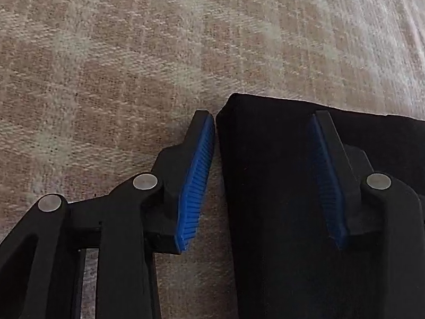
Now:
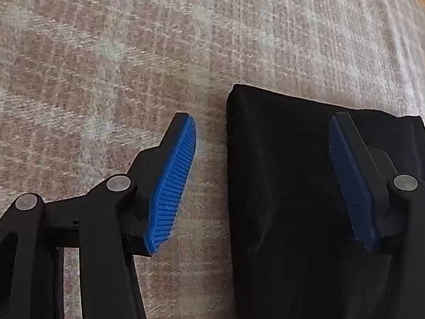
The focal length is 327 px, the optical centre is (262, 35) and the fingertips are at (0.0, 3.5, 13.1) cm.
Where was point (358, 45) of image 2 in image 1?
[377, 39]
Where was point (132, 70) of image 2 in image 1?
[100, 72]
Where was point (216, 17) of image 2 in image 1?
[209, 6]
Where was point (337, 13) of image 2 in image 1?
[351, 3]
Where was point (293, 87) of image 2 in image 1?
[306, 89]
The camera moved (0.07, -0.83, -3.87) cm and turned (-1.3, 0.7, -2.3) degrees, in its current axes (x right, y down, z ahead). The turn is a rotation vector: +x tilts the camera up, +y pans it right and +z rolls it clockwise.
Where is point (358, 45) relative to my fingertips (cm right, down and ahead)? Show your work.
Same point in image 1: (377, 39)
Lens distortion: too large to triangulate
Depth: about 30.0 cm
Right of the camera: about 9.1 cm
Down from the camera: about 1.0 cm
Offset = (right, down, depth) - fingertips = (9.1, 1.0, 30.0) - (0.0, 3.5, 13.1) = (9.1, -2.5, 16.9) cm
Between the fingers? no
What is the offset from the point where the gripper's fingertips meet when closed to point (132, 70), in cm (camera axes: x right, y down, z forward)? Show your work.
Same point in image 1: (100, 72)
Lens distortion: too large to triangulate
Depth: about 14.7 cm
Right of the camera: about -6.2 cm
Down from the camera: about 1.7 cm
Offset = (right, down, depth) - fingertips = (-6.2, 1.7, 14.7) - (0.0, 3.5, 13.1) = (-6.2, -1.8, 1.6) cm
Between the fingers? no
